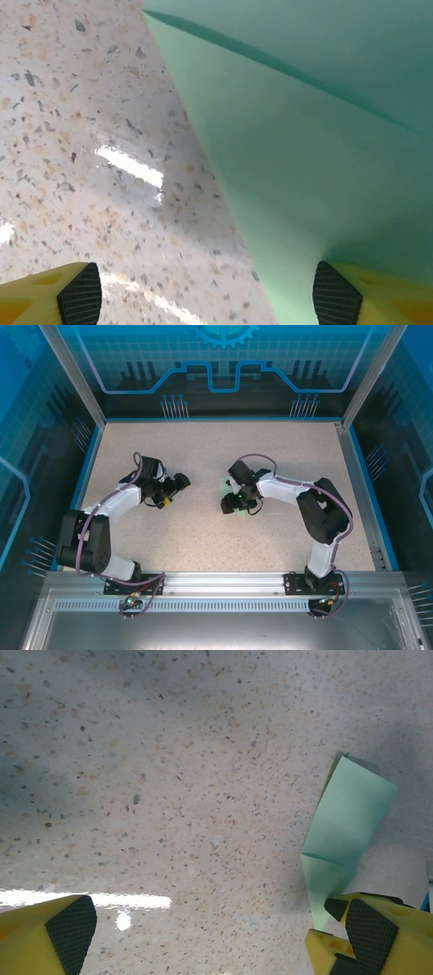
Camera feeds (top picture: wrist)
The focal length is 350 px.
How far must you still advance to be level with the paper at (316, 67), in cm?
1.7 centimetres
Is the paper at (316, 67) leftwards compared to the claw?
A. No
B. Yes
A
